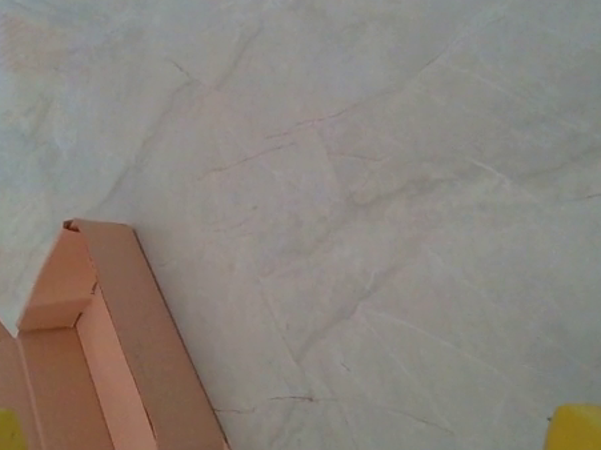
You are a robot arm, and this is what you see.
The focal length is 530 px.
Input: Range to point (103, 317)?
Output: 0.334 metres.
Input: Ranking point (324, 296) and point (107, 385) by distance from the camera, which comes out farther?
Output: Point (107, 385).
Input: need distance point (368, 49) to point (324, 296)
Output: 0.101 metres.
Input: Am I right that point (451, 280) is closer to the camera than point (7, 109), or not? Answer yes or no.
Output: Yes.
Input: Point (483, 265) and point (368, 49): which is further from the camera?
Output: Point (368, 49).
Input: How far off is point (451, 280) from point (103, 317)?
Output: 0.241 metres.
